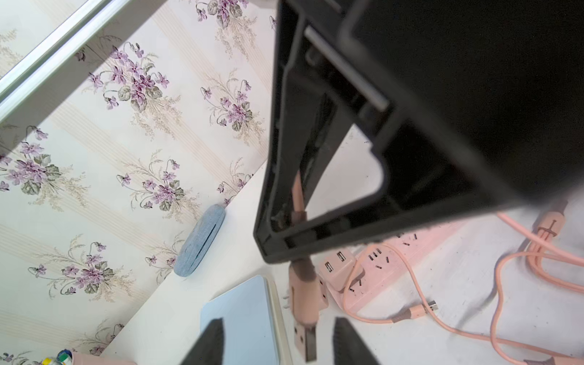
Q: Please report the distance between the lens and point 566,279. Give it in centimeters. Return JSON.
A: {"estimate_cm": 23.9}
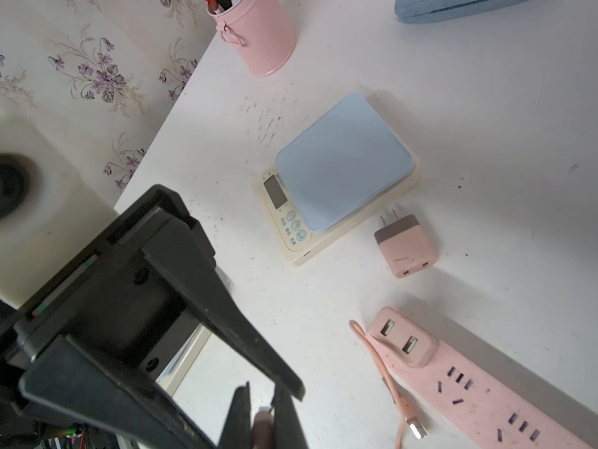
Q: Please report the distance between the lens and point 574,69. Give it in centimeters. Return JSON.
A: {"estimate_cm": 31.4}
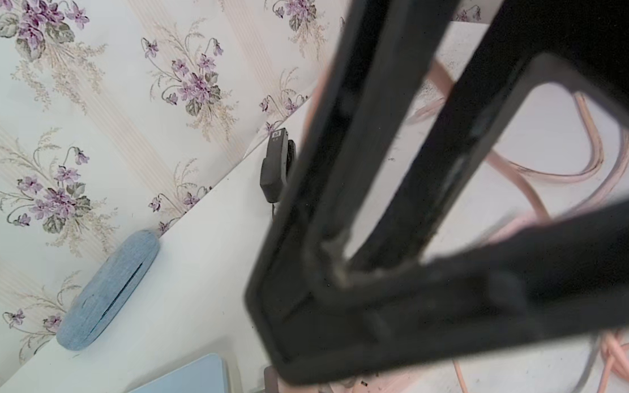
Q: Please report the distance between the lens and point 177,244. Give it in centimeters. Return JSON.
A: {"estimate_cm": 52.0}
